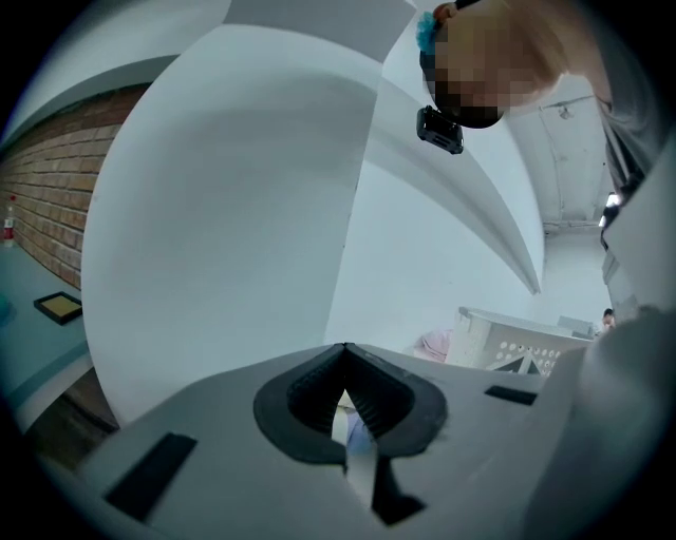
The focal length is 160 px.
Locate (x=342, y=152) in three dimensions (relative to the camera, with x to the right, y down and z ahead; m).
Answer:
(0.002, -0.162, 0.195)

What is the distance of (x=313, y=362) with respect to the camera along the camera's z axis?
0.267ft

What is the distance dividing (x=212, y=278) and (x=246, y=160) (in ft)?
0.477

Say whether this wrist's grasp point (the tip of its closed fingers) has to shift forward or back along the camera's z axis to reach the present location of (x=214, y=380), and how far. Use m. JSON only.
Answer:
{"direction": "back", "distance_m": 0.056}

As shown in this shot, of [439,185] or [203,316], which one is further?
[439,185]

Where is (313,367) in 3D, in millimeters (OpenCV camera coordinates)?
(-15, 53, 75)

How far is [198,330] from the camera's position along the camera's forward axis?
0.489 ft

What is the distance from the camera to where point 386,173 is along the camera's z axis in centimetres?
44.6

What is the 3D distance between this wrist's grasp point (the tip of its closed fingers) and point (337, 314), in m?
0.329

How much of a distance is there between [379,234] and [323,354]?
1.359 feet

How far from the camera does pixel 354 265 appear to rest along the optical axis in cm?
43.5

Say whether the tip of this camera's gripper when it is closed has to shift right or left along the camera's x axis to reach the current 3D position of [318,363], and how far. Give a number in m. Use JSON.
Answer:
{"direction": "left", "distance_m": 0.020}

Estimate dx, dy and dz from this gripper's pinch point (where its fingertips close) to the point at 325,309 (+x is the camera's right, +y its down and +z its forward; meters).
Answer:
(-0.028, 0.001, 0.095)

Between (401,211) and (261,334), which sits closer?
(261,334)

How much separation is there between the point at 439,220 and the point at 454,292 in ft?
1.118

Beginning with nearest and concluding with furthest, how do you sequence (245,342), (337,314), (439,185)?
(245,342) → (337,314) → (439,185)

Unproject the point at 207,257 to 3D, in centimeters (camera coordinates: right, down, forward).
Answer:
(-15.1, -1.1, 15.0)

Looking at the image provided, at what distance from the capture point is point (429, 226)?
1.760ft

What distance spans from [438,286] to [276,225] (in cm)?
64.0

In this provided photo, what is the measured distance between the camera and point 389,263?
47.9 centimetres

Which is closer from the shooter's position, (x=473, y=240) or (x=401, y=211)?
(x=401, y=211)

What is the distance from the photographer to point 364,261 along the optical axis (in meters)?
0.446

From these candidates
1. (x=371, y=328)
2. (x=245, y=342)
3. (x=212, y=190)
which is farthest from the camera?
(x=371, y=328)

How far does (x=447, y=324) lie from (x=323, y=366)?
0.790 metres

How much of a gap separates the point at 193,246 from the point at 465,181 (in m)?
0.871

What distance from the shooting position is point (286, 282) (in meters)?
0.185

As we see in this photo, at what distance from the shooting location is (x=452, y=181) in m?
0.567
